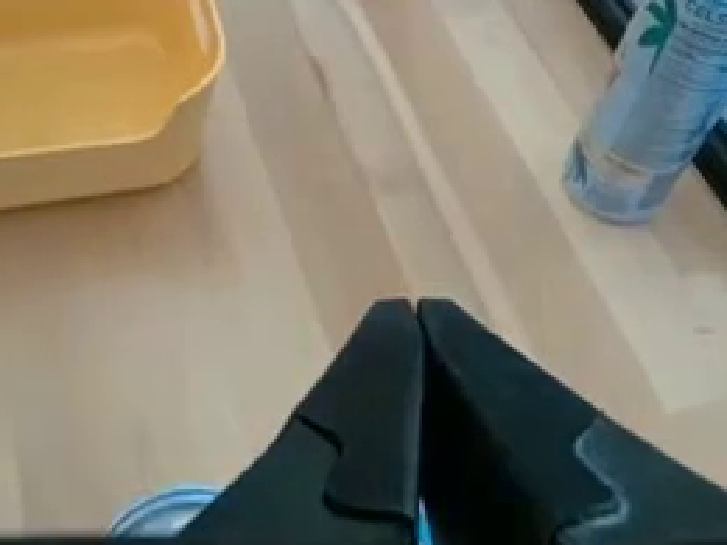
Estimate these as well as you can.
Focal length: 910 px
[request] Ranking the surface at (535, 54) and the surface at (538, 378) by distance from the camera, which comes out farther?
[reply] the surface at (535, 54)
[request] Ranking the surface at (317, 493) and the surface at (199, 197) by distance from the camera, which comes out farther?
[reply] the surface at (199, 197)
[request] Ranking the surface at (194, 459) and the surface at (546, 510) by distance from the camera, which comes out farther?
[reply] the surface at (194, 459)
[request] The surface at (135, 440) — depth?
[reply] ~38.3 centimeters
